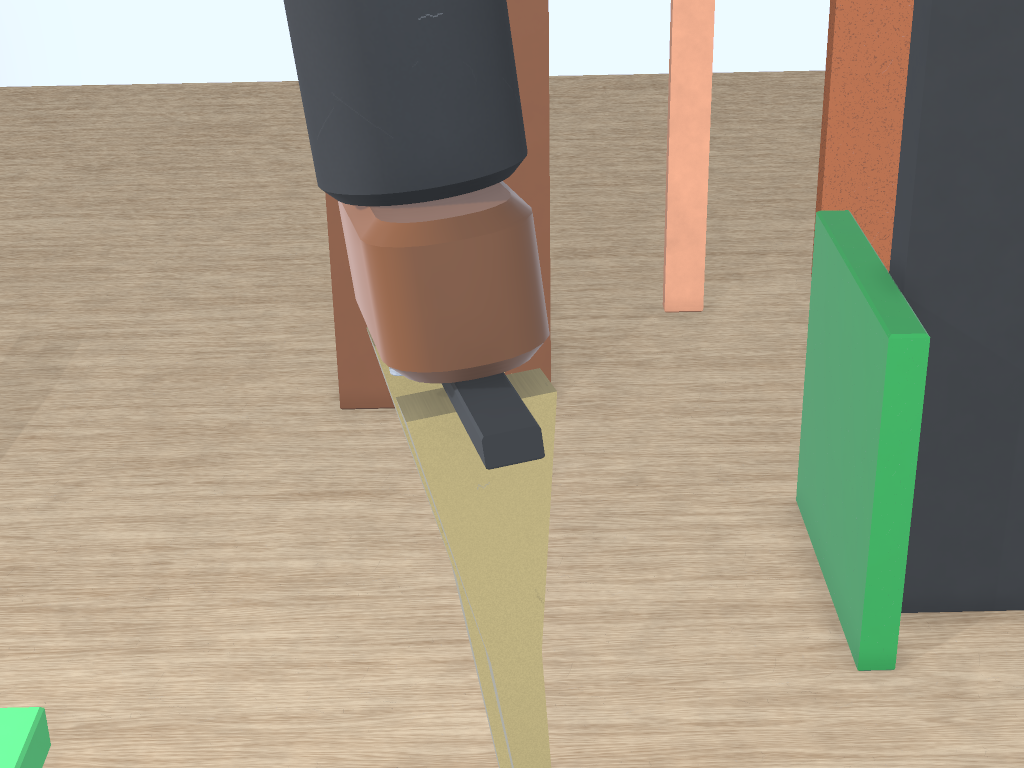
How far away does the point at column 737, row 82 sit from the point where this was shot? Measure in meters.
about 5.01 m

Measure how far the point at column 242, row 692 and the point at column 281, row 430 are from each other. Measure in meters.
about 0.79 m

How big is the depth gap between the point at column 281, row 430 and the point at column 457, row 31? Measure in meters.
about 2.57 m

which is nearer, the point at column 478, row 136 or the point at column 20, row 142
the point at column 478, row 136

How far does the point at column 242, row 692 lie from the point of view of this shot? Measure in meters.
about 2.15 m

